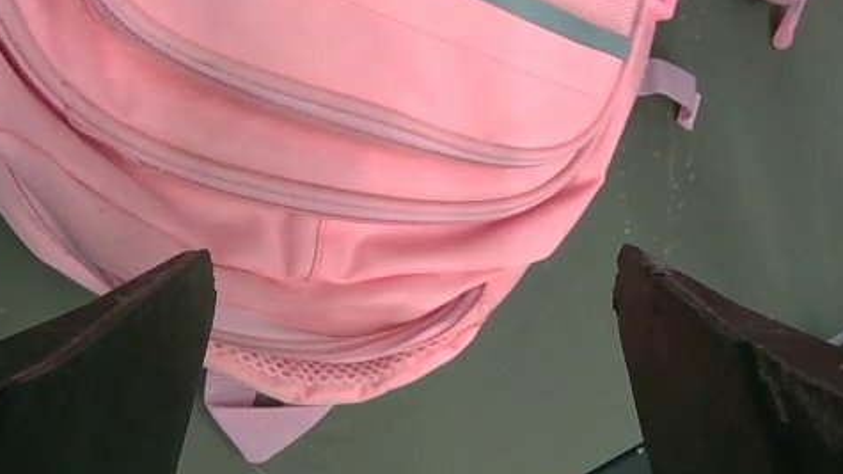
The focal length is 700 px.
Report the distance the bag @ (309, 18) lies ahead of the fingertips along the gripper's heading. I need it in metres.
0.086 metres
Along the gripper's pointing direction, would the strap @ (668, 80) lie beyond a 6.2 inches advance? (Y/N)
Y
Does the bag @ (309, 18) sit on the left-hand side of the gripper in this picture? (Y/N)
Y
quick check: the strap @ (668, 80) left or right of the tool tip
Right
